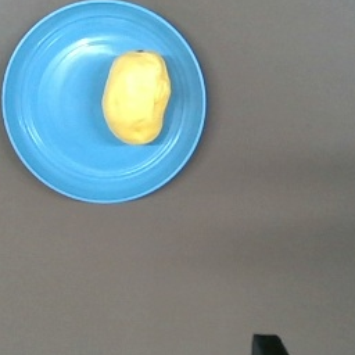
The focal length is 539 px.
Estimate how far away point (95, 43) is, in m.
0.53
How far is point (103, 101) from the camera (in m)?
0.51
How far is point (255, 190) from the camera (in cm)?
55.5
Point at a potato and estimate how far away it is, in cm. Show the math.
Location: (135, 97)
Edges: (125, 141), (147, 51)
Apparent span = √((147 - 125)² + (141 - 51)²) = 93 px
Actual span ≈ 8.7 cm
Distance from the camera = focal length × actual span / apparent span = 539 × 8.7 / 93 = 50.4 cm
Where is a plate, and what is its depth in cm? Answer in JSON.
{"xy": [50, 116], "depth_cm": 53.9}
